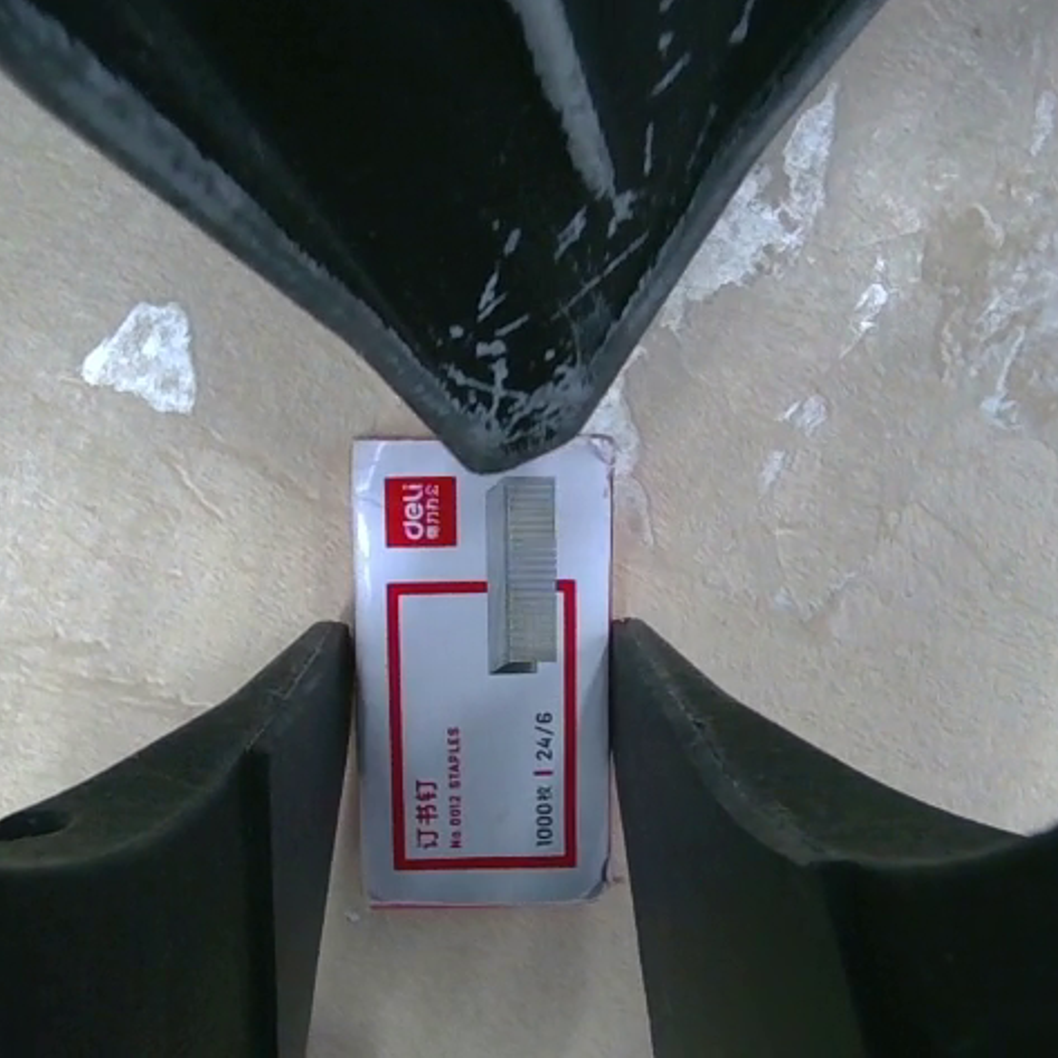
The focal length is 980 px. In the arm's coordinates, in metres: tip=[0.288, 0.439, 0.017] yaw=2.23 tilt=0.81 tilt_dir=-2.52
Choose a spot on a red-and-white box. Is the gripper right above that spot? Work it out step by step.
Red-and-white box: pixel (479, 544)
Spot straight below the gripper: (477, 636)
Gap right in the image ≈ -0.001 m
Gap up in the image ≈ 0.016 m
Image right, in the arm's axes = (cos(yaw), sin(yaw)) = (cos(2.23), sin(2.23)) = (-0.612, 0.790)
Image up, in the arm's axes = (-sin(yaw), cos(yaw)) = (-0.790, -0.612)
Move = gap right × image right + gap up × image up = -0.001 × (-0.612, 0.790) + 0.016 × (-0.790, -0.612) = (-0.012, -0.011) m
Target = tip + move = (0.288, 0.439) + (-0.012, -0.011) = (0.276, 0.428) m
Length of the move = √((-0.012)² + (-0.011)²) = 0.016 m
Lined up (within 0.02 m)? 0.016 < 0.02, so yes
